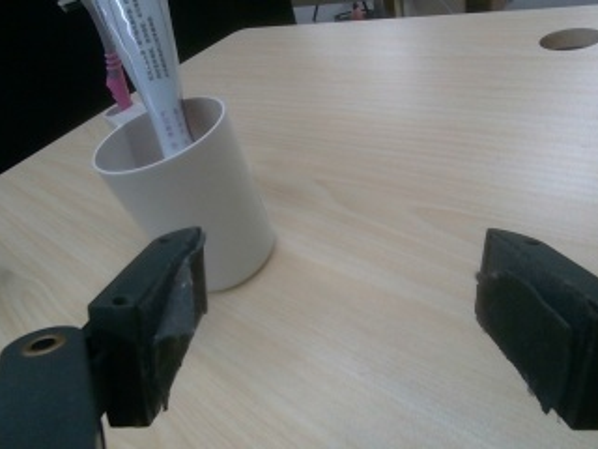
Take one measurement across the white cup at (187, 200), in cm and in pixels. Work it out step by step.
Real span ≈ 6.6 cm
Endpoints: (136, 220), (250, 176)
Apparent span = √((250 − 136)² + (220 − 176)²) = 122 px
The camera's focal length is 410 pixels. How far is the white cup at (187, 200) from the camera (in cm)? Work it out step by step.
Depth = focal length × real span ÷ apparent span = 410 × 6.6 ÷ 122 = 22.2 cm
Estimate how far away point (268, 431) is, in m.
0.183
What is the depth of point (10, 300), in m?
0.311
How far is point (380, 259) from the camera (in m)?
0.240
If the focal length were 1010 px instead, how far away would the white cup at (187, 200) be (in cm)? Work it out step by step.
Depth = focal length × real span ÷ apparent span = 1010 × 6.6 ÷ 122 = 54.6 cm
